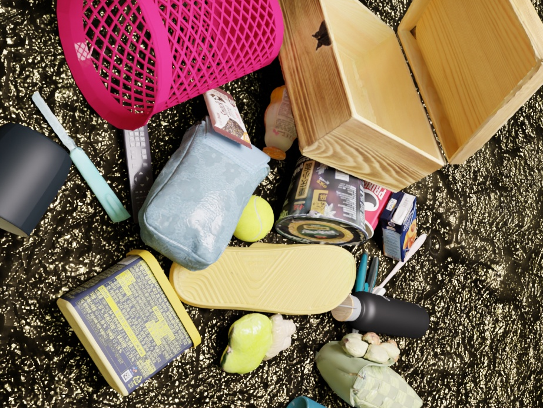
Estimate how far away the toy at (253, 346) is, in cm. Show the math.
Opposite edges: (221, 366), (292, 320)
Actual span ≈ 11.9 cm
Span in pixels = √((292 - 221)² + (366 - 320)²) = 85 px
Focal length ≈ 540 px
Depth = focal length × actual span / span in pixels = 540 × 11.9 / 85 = 75.6 cm
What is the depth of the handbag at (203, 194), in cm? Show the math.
Opposite edges: (237, 142), (166, 257)
Actual span ≈ 17.1 cm
Span in pixels = √((237 - 166)² + (257 - 142)²) = 135 px
Depth = focal length × actual span / span in pixels = 540 × 17.1 / 135 = 68.4 cm
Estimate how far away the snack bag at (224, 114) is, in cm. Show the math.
Opposite edges: (204, 93), (251, 148)
Actual span ≈ 9.6 cm
Span in pixels = √((251 - 204)² + (148 - 93)²) = 72 px
Depth = focal length × actual span / span in pixels = 540 × 9.6 / 72 = 72.0 cm
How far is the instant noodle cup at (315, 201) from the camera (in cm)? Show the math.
Opposite edges: (282, 207), (368, 237)
Actual span ≈ 13.7 cm
Span in pixels = √((368 - 282)² + (237 - 207)²) = 91 px
Depth = focal length × actual span / span in pixels = 540 × 13.7 / 91 = 81.3 cm
